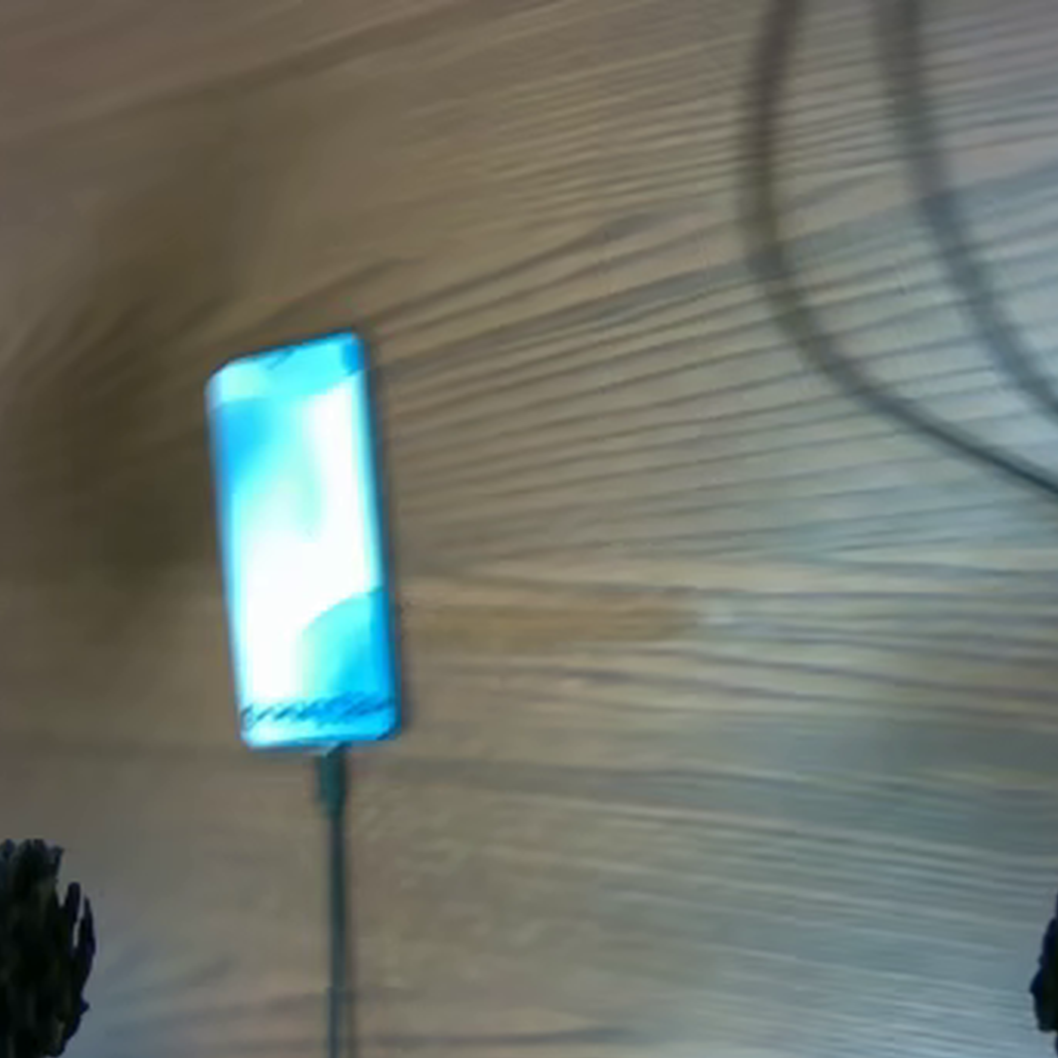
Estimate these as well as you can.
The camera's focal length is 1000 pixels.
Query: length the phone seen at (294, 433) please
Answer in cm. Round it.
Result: Probably 16 centimeters.
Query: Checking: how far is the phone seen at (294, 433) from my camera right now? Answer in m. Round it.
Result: Approximately 0.40 meters.
